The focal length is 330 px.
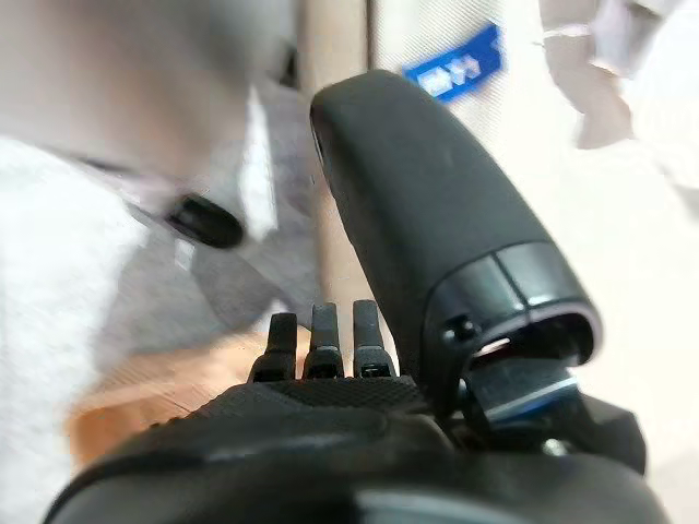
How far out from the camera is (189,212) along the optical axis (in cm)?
71.2

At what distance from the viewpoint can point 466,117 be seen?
33.0 centimetres

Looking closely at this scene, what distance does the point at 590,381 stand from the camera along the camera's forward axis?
0.349m

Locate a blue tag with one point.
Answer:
(458, 71)

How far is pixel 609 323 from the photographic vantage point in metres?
0.339
